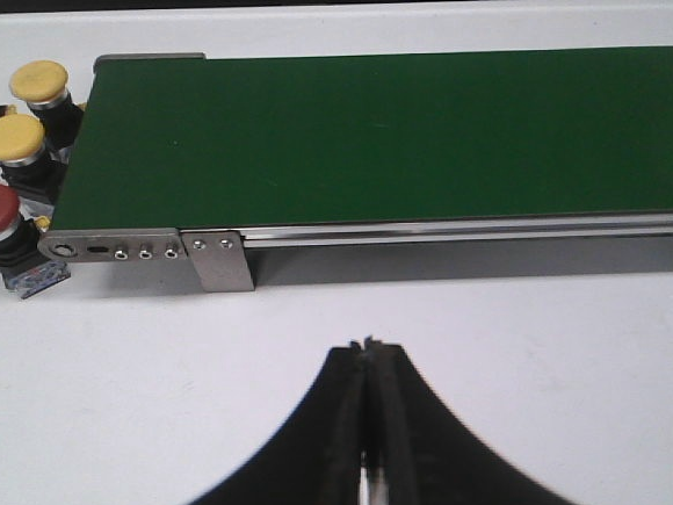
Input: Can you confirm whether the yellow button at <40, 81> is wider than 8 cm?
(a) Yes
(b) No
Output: b
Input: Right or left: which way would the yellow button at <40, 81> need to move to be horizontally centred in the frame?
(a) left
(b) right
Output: b
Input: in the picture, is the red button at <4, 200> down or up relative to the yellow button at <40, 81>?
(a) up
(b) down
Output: b
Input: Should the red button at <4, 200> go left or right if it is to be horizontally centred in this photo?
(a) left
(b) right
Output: b
